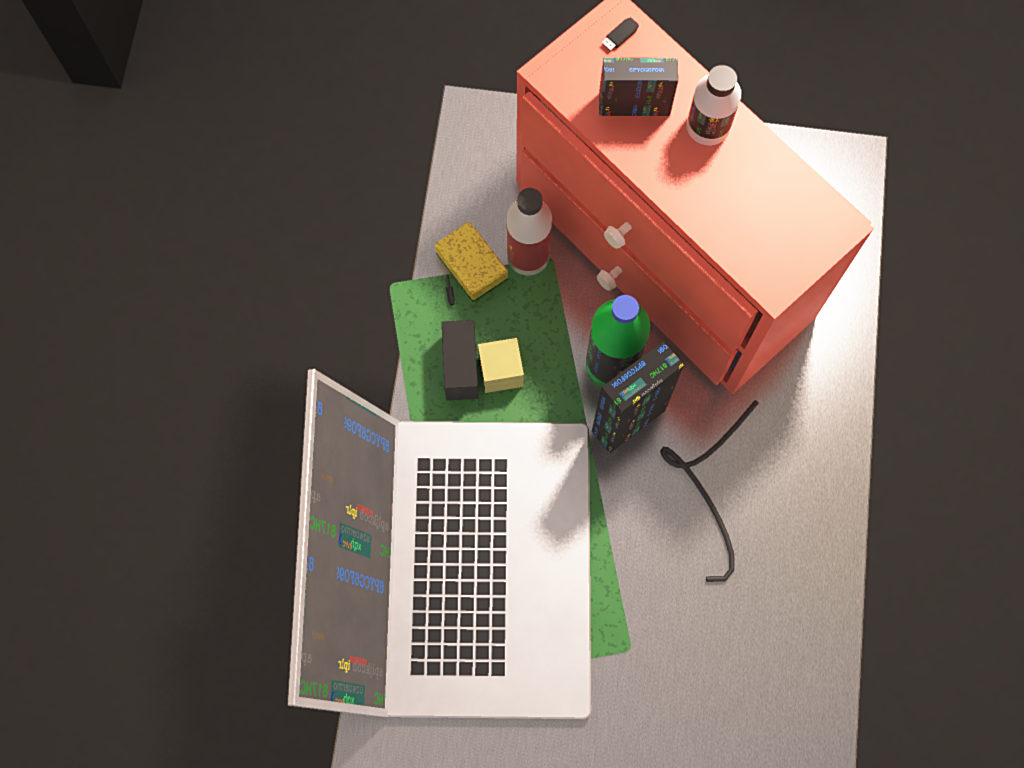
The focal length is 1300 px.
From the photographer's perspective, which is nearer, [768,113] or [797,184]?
[797,184]

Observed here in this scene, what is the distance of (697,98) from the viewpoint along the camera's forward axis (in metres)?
1.38

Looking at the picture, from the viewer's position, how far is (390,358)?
100.57 inches

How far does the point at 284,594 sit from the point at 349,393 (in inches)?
40.10

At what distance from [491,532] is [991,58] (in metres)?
1.80

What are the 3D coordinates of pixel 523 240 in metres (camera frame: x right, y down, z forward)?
(0.014, -0.176, 1.589)

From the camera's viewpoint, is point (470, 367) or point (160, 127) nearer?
point (470, 367)

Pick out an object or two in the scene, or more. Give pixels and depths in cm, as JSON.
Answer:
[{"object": "bottle", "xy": [616, 338], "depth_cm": 150.3}, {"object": "box", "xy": [459, 360], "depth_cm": 160.3}]

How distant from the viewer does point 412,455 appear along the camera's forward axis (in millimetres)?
1609

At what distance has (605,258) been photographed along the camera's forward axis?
163.3cm

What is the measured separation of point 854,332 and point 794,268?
310 millimetres

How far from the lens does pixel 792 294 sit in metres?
1.39

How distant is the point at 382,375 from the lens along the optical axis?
254.4 cm

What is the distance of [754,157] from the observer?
143.9 centimetres

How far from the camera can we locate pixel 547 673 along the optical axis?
1530 mm

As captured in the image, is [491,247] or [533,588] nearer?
[533,588]

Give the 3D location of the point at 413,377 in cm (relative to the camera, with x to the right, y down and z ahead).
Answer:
(-12.5, -0.8, 165.2)

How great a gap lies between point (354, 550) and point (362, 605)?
0.211 ft
